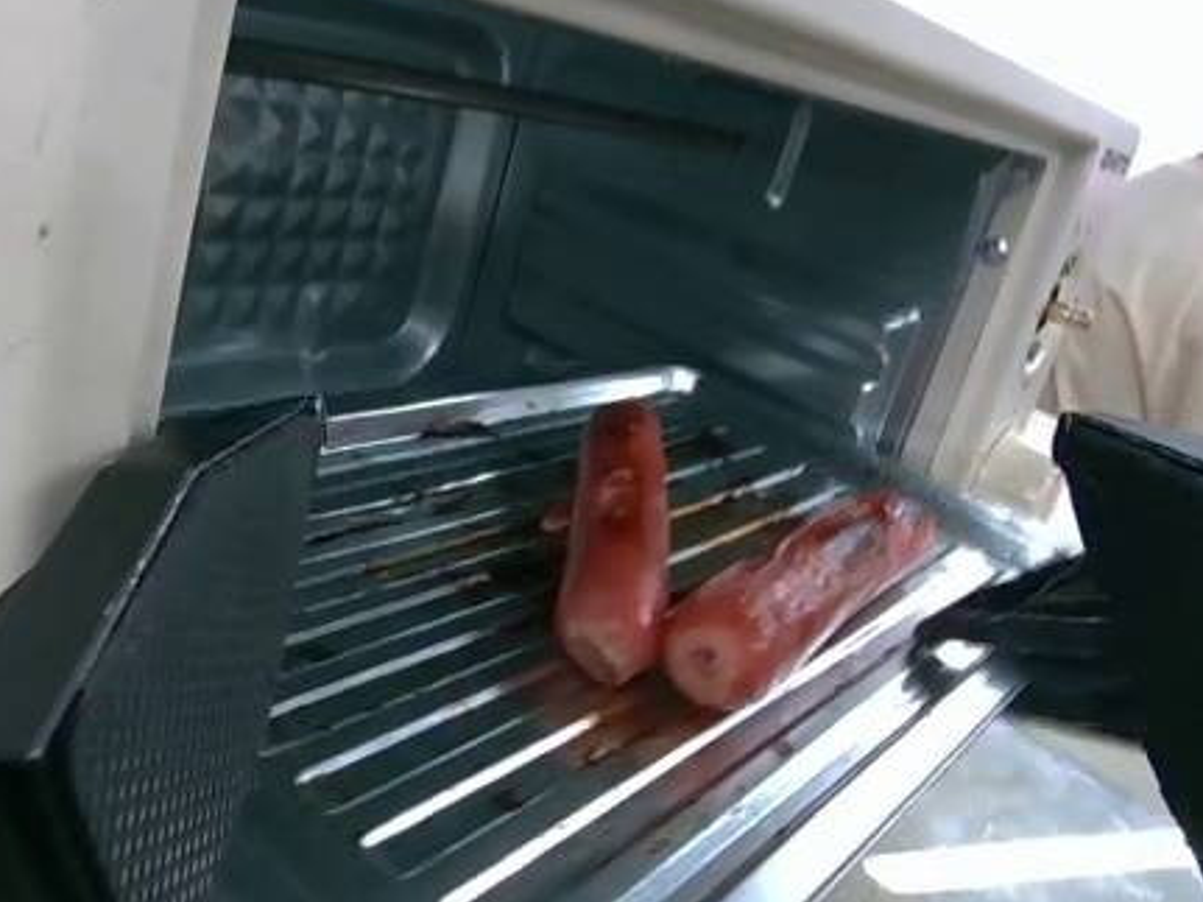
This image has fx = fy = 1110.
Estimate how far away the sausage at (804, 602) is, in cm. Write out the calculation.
Physical size ≈ 2.2 cm
Edge pixels: (765, 557), (831, 633)
Apparent size = √((831 − 765)² + (633 − 557)²) = 101 px
Distance from the camera = focal length × physical size / apparent size = 1110 × 2.2 / 101 = 24.2 cm
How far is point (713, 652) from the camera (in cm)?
23.0
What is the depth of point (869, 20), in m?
0.202
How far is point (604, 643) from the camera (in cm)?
24.1
